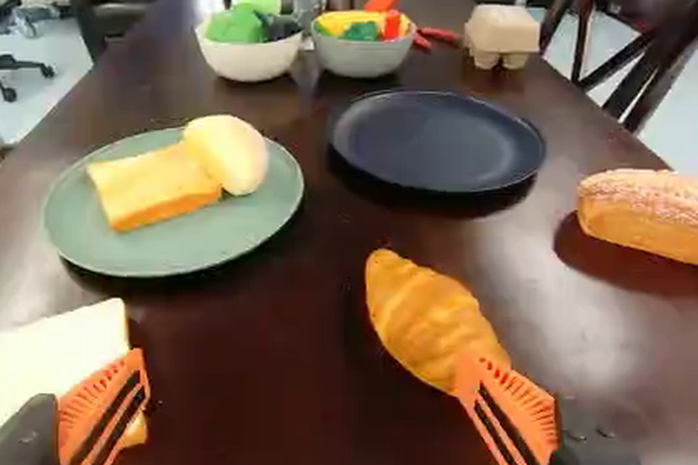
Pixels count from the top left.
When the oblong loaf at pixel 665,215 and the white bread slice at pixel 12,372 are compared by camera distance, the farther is the oblong loaf.
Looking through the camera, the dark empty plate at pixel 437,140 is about 49.9 cm away.
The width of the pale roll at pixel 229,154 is 6.4 cm.
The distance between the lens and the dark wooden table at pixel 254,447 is 24.5 cm.
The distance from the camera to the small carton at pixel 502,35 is 63.4 cm.
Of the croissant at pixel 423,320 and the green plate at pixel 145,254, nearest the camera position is the croissant.
